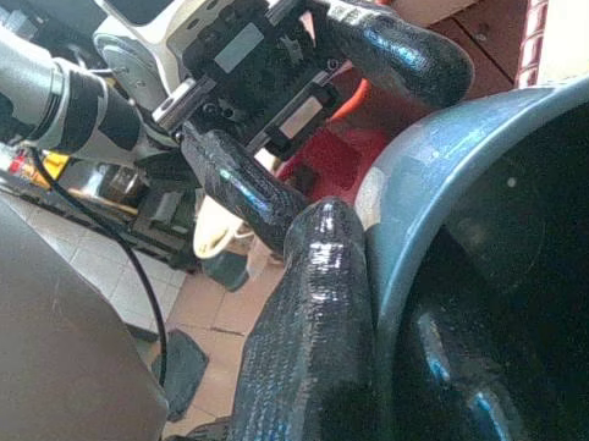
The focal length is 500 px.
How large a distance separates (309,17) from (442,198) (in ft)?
0.476

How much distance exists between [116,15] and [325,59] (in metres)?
0.073

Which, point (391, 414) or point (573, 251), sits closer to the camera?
point (391, 414)

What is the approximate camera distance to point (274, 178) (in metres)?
0.140

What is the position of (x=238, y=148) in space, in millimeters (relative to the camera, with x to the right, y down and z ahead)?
(-17, -22, 150)

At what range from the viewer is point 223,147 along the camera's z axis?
15.1 centimetres

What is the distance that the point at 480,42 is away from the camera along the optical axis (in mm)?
659

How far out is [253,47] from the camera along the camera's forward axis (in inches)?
6.63

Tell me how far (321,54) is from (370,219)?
0.115 m

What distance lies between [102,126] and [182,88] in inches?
6.68

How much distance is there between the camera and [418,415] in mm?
57

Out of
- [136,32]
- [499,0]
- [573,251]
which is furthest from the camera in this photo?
[499,0]

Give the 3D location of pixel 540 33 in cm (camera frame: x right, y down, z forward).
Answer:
(11.8, -8.9, 21.9)

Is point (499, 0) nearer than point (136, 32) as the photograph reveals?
No

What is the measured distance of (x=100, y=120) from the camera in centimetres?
31.8

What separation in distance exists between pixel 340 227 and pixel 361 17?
90 millimetres

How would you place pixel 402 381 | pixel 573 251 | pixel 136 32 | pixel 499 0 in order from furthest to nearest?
1. pixel 499 0
2. pixel 136 32
3. pixel 573 251
4. pixel 402 381

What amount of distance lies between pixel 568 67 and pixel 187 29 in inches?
5.87

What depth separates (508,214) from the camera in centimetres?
12.3

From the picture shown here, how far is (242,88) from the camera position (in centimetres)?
17.7

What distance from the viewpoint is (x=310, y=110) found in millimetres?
188

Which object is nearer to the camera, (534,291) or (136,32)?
(534,291)

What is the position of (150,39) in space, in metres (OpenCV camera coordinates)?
(-0.051, -0.065, 0.175)
